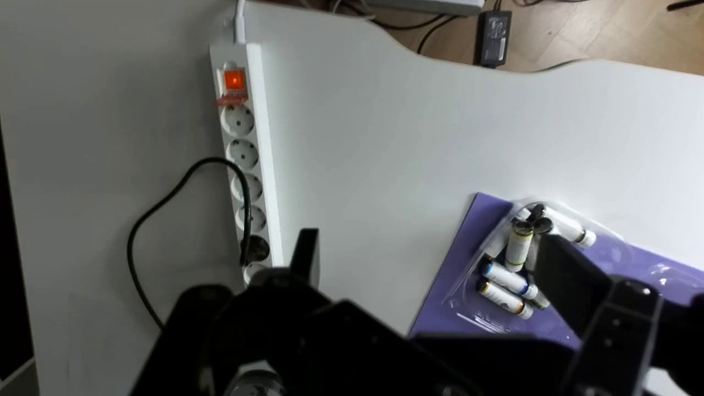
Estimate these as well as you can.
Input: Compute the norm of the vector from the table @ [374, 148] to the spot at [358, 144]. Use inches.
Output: 0.8
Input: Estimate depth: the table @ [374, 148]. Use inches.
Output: 20.0
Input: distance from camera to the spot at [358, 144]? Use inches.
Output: 20.0
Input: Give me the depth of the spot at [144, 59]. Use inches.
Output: 19.7
